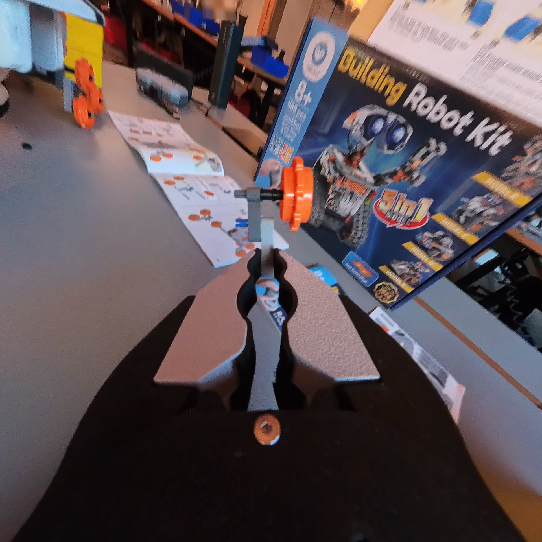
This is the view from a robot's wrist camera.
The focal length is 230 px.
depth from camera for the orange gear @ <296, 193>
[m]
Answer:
0.12 m
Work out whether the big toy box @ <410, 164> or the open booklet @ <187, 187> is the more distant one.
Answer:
the open booklet
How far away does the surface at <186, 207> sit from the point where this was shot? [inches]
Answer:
12 in
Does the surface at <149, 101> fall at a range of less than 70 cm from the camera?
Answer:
yes
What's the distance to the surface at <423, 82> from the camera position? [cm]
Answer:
23 cm
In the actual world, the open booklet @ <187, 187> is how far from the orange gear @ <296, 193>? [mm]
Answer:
252 mm
